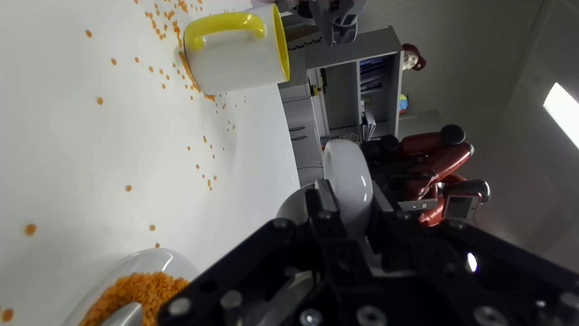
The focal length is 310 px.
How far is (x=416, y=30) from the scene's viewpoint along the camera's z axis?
8.202 ft

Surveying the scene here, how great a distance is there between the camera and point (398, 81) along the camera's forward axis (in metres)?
2.403

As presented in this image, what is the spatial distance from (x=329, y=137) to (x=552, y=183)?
5.779 feet

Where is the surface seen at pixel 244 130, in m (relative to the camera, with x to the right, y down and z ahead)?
(-0.063, -0.050, 0.481)

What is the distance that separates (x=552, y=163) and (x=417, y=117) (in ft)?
3.643

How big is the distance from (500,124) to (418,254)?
3.492 meters

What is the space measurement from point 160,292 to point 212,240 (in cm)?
11.3

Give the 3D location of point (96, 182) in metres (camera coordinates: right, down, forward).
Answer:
(-0.107, 0.011, 0.176)

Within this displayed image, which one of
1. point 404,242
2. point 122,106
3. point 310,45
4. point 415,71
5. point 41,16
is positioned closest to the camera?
point 404,242

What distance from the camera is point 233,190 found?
392 millimetres

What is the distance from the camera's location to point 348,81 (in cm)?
257.0

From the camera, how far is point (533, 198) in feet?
8.696

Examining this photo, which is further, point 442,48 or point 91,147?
point 442,48

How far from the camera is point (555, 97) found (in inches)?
80.36

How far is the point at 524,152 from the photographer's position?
2635mm

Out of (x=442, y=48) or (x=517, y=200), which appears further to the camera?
(x=517, y=200)

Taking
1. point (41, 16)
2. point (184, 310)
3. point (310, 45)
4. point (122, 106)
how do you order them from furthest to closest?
1. point (310, 45)
2. point (122, 106)
3. point (41, 16)
4. point (184, 310)

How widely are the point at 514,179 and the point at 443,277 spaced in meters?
3.440

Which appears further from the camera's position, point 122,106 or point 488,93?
point 488,93

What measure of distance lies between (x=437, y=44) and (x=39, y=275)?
2.987 m

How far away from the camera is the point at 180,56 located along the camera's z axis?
0.305 m

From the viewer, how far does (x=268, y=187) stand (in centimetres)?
57.3

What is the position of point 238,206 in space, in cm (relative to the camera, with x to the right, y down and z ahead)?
(-5.9, 5.7, 39.7)
